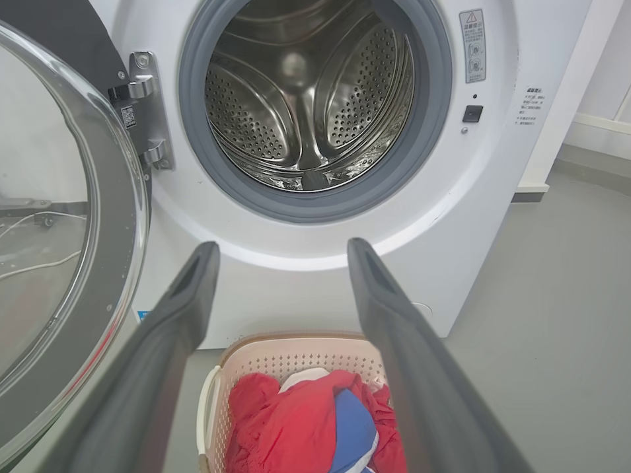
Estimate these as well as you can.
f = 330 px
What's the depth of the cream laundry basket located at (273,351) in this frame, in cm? approx. 54.6 centimetres
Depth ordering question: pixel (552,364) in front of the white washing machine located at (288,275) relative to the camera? no
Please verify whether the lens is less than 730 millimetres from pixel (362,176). yes
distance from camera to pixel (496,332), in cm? approx. 76.3 centimetres
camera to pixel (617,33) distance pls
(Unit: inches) approx. 53.8 inches
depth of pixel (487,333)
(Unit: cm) approx. 76.1 centimetres
